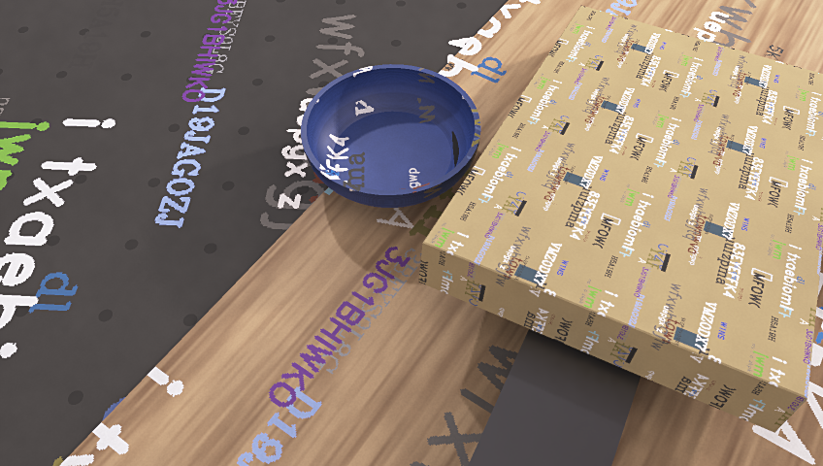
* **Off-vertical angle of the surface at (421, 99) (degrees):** 39
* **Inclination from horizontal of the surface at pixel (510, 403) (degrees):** 0
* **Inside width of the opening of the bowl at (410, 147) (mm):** 84
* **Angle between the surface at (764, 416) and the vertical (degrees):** 8
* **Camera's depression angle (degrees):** 55
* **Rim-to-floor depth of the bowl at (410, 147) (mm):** 21
